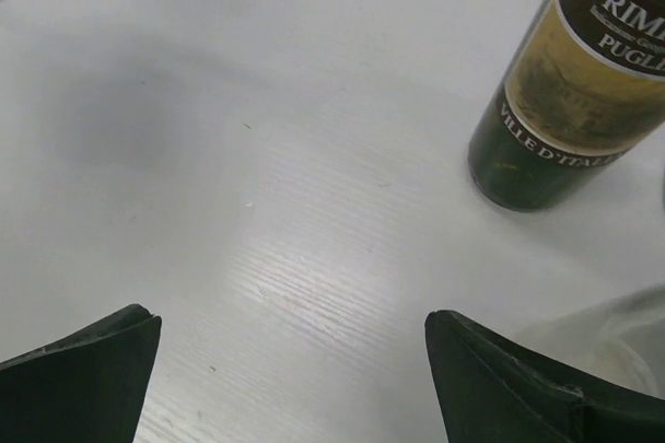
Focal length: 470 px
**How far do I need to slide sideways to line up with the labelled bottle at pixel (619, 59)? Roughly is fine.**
Should be 5 in right.

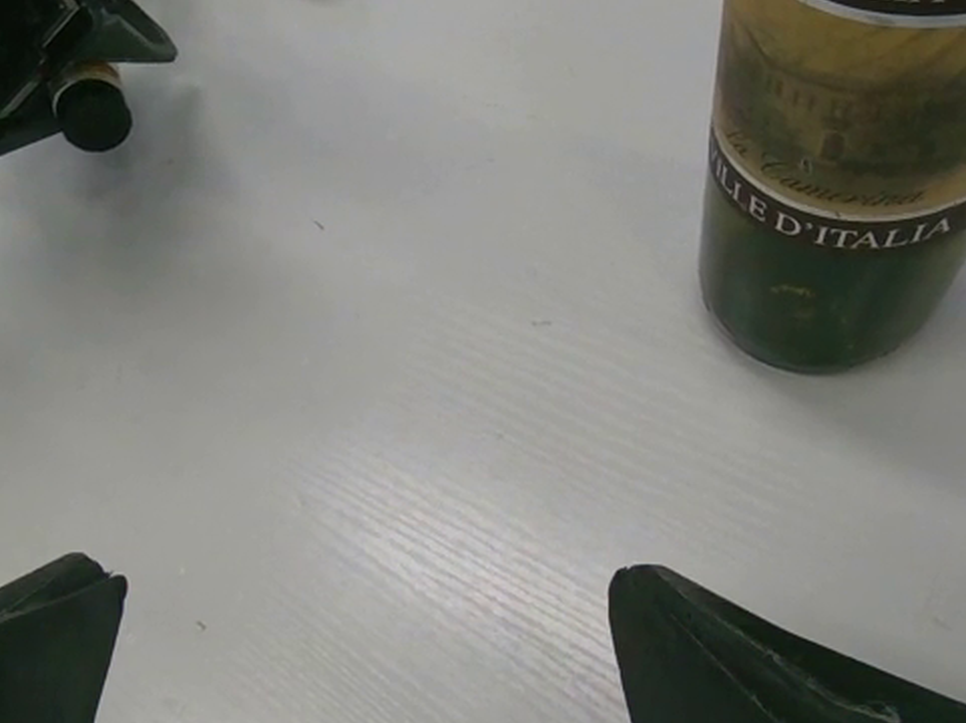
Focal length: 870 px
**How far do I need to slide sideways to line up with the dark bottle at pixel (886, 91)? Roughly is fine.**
Should be 4 in right.

